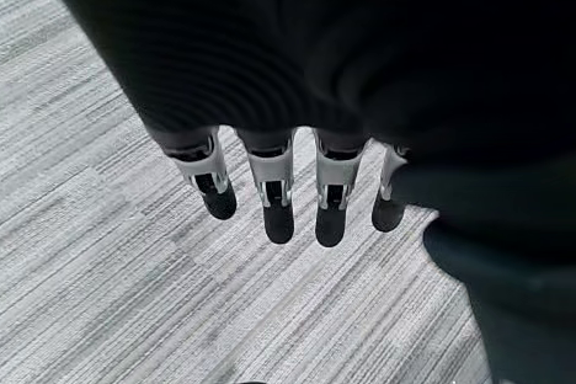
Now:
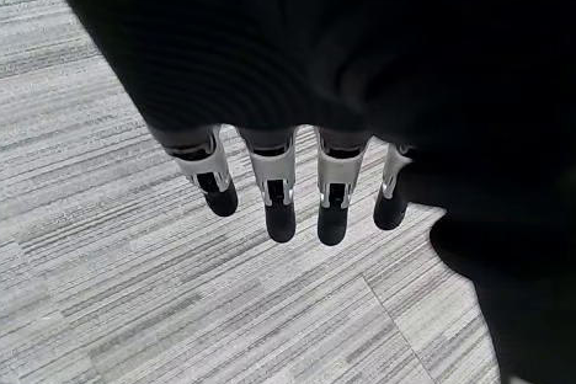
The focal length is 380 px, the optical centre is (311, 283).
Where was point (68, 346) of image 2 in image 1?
[156, 236]
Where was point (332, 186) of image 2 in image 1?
on the gripper
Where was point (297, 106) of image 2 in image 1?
on the gripper
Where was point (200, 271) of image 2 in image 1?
[240, 164]
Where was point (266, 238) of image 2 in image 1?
hidden
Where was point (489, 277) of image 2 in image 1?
on the gripper
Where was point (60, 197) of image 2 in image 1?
[113, 125]
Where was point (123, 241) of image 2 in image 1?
hidden
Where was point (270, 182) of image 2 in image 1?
on the gripper
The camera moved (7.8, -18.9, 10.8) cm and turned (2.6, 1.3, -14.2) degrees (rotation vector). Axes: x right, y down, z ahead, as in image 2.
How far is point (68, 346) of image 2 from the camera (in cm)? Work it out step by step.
Same point in image 1: (156, 236)
Lens distortion: small
Without the rotation = (156, 236) rotated by (-2.6, -1.3, 14.2) degrees = (161, 215)
Parallax in y = 215 - 346 = -131 px
Pixels from centre = 215 - 283 = -68 px
Depth = (focal length * move down - pixels from centre * move ahead) / parallax = (380 * (-18.9) - (-68) * 10.8) / (-131) = (-7182 - (-734.4)) / (-131) = -6447.6 / (-131) = 49.2 cm
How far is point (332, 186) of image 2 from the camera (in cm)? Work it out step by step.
Same point in image 1: it moves with the camera, so can't triangulate
Depth: about 15.2 cm
